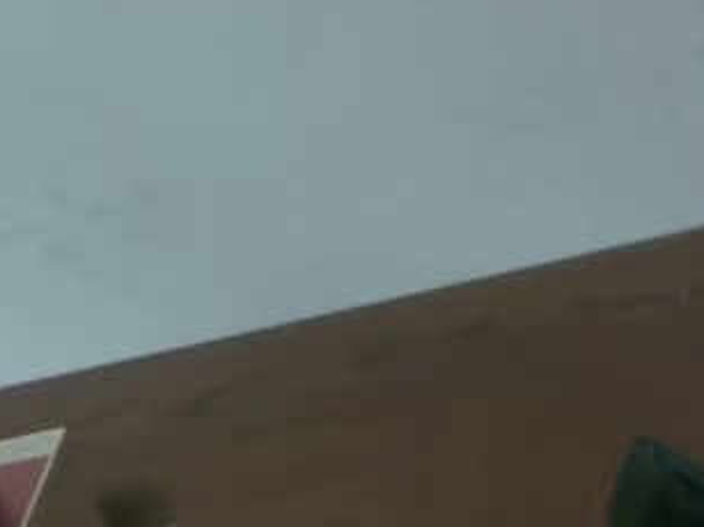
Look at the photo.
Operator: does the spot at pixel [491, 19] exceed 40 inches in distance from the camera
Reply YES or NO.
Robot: NO
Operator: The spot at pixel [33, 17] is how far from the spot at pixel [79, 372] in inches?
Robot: 12.4 inches
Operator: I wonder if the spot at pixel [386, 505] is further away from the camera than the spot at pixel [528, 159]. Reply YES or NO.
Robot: NO
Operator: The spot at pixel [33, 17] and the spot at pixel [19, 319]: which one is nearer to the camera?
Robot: the spot at pixel [33, 17]
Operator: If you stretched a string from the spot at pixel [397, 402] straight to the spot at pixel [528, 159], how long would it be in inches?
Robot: 9.1 inches
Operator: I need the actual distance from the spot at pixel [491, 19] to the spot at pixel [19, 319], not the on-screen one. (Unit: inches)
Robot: 18.4 inches
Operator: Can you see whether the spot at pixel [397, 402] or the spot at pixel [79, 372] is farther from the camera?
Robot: the spot at pixel [79, 372]
